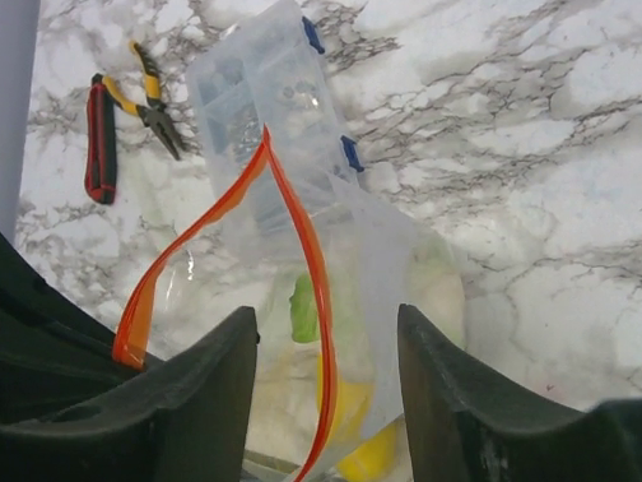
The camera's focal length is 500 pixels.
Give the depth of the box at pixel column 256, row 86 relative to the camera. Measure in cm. 46.5 centimeters
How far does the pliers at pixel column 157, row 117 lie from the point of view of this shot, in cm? 56.4 centimeters
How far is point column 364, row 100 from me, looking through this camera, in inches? 17.6 inches
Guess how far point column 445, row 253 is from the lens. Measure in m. 0.392 meters
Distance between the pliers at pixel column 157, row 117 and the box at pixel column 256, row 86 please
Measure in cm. 15.7 centimeters
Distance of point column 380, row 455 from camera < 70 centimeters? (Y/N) Y
